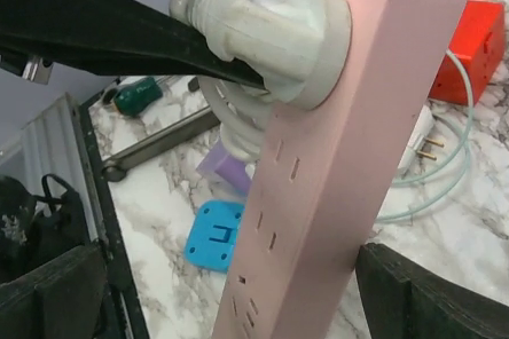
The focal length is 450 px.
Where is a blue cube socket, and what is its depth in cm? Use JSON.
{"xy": [211, 243], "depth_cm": 41.4}
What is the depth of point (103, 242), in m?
0.50
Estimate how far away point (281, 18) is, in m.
0.12
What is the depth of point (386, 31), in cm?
10.7
